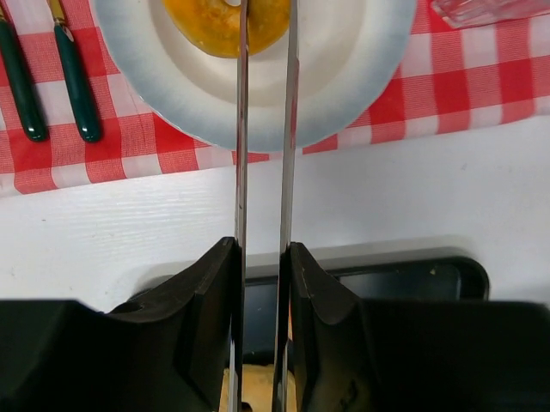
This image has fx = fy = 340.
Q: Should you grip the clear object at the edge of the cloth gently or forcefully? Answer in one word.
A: Gently
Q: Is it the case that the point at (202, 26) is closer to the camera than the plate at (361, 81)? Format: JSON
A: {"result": true}
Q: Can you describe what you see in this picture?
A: Your two long metal gripper fingers reach over a pale plate holding a yellow ring-shaped item on a red and white checked cloth, with green-handled cutlery to the left and a dark tray on the white table below.
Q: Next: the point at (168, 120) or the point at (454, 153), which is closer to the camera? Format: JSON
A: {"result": "point at (168, 120)"}
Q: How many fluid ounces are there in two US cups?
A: 16 fluid ounces
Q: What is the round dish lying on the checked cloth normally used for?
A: It is normally used for serving and holding food.
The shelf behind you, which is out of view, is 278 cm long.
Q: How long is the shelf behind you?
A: 278 cm
